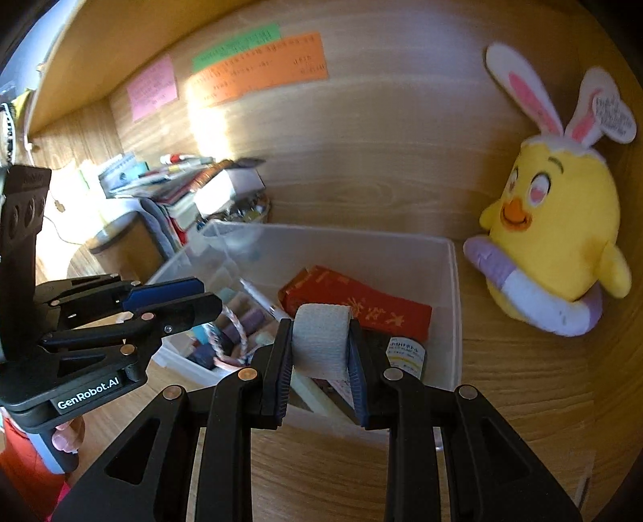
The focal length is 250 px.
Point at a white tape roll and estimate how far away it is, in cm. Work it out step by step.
Position in the image: (320, 327)
Opposite edges: (292, 339), (346, 343)
Span in the image = √((346 − 292)² + (343 − 339)²) = 54 px
Actual span ≈ 2.4 cm
Distance = focal length × actual span ÷ span in the image = 250 × 2.4 ÷ 54 = 11.1 cm
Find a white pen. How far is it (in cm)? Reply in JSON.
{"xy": [251, 288], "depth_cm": 23.6}
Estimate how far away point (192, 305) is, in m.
0.126
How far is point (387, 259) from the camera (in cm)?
21.8
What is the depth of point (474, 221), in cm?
27.1
